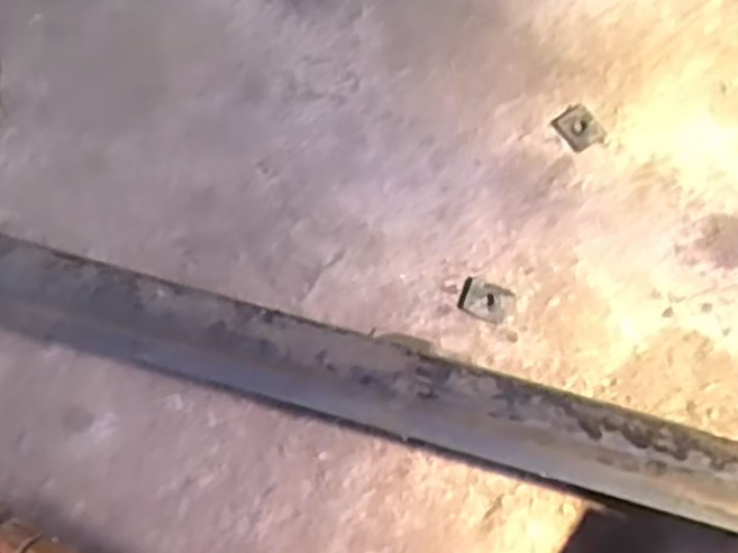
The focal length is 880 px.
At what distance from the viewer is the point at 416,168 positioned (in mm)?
754

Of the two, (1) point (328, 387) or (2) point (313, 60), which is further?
(2) point (313, 60)

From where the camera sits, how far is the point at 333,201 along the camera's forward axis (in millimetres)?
744

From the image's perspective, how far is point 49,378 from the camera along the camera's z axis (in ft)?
2.273

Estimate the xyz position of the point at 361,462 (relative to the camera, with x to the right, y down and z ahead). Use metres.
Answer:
(-0.006, 0.141, 0.657)

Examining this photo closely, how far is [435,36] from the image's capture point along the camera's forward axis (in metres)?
0.805

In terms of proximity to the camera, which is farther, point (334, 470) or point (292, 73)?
point (292, 73)

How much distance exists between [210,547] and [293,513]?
65 millimetres

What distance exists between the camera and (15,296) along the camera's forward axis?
62.6 centimetres

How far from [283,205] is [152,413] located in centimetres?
20.3

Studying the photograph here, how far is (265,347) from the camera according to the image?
57.4 centimetres

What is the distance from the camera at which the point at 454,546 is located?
63.5 cm

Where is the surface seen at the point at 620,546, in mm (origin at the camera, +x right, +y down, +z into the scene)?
(183, 197, 629)

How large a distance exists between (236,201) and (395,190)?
5.26 inches

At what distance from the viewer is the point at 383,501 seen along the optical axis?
64.9 cm

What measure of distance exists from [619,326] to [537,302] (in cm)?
6.7

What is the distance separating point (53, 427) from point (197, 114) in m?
0.292

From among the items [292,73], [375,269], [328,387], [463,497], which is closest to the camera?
[328,387]

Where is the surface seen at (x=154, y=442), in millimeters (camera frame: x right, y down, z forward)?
(-161, 125, 655)

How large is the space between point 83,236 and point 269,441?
0.766 ft

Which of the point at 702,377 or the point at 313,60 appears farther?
the point at 313,60

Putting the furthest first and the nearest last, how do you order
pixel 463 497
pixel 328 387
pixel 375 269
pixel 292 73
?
1. pixel 292 73
2. pixel 375 269
3. pixel 463 497
4. pixel 328 387

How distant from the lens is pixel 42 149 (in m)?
0.763
